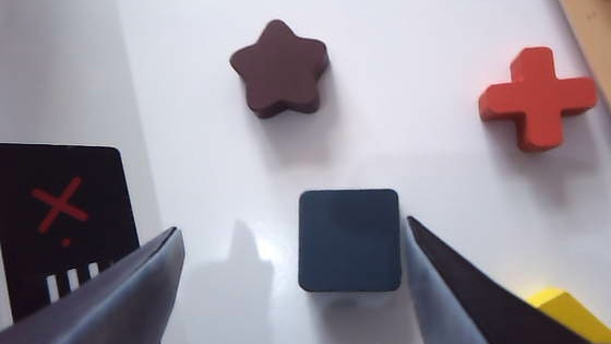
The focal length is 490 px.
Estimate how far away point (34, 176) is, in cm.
22.3
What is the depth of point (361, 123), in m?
0.172
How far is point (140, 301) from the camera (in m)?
0.108
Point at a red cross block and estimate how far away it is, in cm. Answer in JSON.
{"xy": [538, 98], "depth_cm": 15.7}
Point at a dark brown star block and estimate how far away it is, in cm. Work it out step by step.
Location: (279, 67)
Edge pixels: (266, 26), (302, 113)
Size in pixels = sqrt((302 - 266)^2 + (113 - 26)^2) = 94 px
Real size: about 3.2 cm
Depth = focal length * real size / size in pixels = 490 * 3.2 / 94 = 16.7 cm
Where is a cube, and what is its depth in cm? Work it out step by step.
Location: (350, 238)
Edge pixels: (350, 189), (350, 293)
Size in pixels = 293 - 189 = 104 px
Real size: about 3.2 cm
Depth = focal length * real size / size in pixels = 490 * 3.2 / 104 = 15.1 cm
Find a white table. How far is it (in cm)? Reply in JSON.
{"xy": [402, 20], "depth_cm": 17.6}
